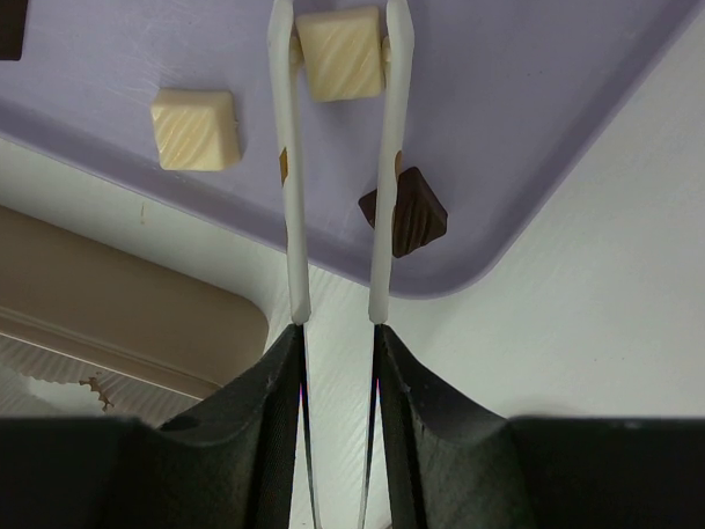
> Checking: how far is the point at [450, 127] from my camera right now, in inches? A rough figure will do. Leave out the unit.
7
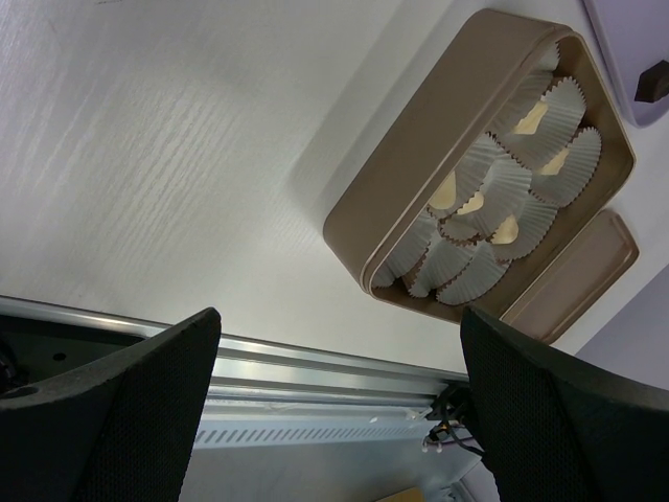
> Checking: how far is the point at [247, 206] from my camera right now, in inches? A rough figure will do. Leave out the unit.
10
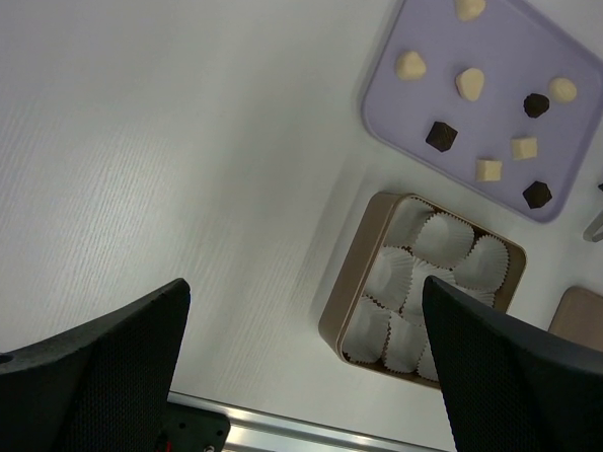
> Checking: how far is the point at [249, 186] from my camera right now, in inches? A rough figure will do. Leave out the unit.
16
